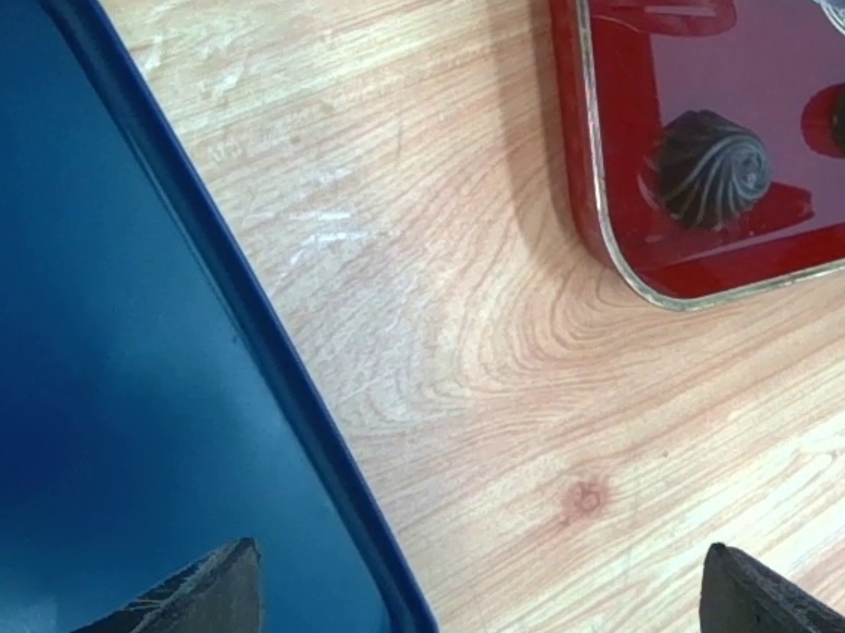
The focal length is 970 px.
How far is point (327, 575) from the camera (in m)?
0.225
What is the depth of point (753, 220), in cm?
27.0
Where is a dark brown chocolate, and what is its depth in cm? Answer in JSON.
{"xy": [714, 161], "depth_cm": 24.4}
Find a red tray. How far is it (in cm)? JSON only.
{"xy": [681, 38], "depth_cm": 24.5}
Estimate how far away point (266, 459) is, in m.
0.211
